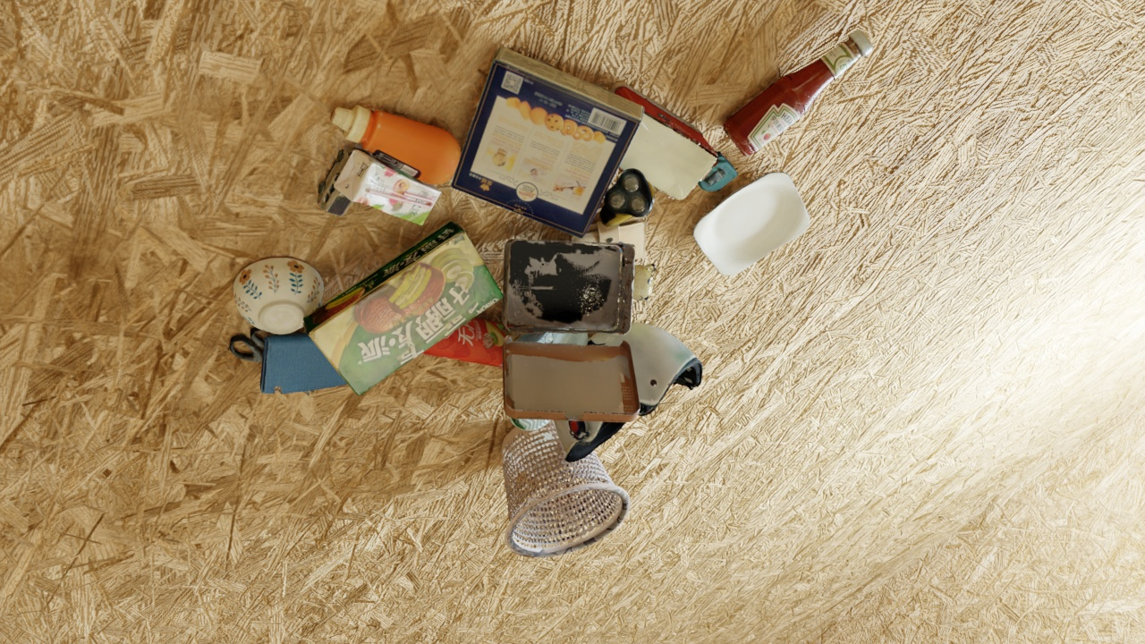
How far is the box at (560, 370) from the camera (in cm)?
111.3
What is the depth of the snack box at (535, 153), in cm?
98.3
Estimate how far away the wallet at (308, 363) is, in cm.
117.7
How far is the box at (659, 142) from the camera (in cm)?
105.4
